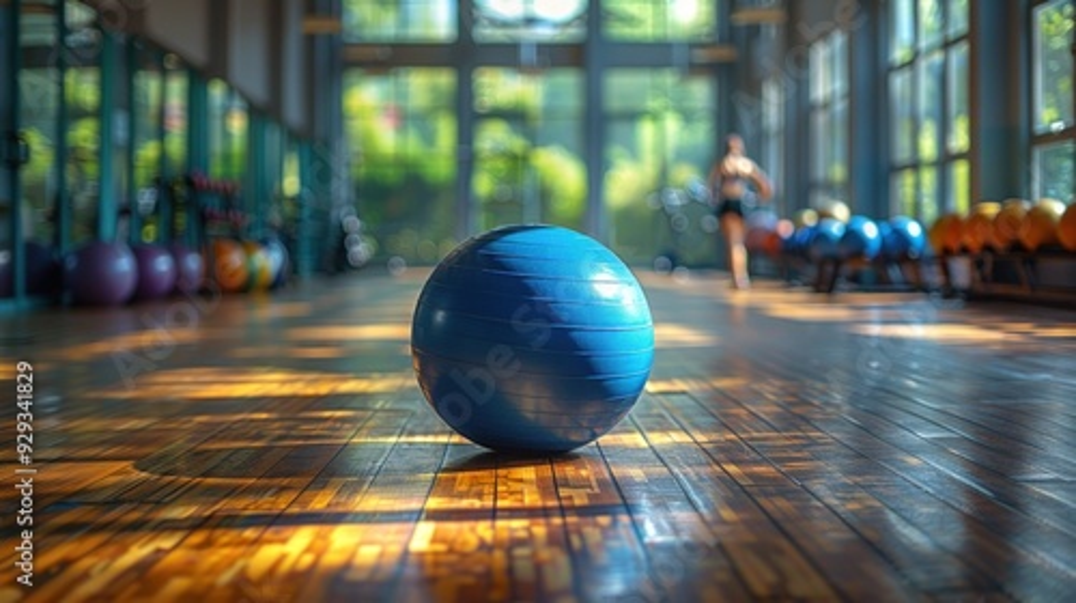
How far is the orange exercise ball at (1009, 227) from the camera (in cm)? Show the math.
Edges: (1018, 198), (1001, 249)
Physical span ≈ 38.9 cm
Apparent span = √((1018 − 1001)² + (249 − 198)²) = 54 px
Focal length ≈ 1180 px
Distance from the camera = focal length × physical span / apparent span = 1180 × 38.9 / 54 = 850.0 cm
